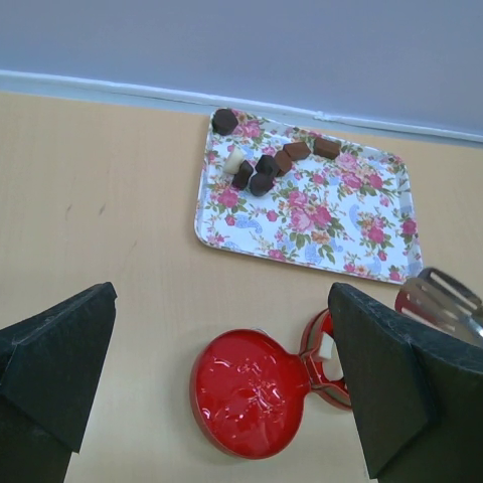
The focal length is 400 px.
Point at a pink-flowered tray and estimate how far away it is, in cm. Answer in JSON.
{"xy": [338, 215], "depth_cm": 51.1}
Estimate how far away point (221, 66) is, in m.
0.52
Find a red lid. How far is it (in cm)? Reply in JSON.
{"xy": [251, 386], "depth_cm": 36.0}
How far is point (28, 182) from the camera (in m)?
0.41
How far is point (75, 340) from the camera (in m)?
0.11
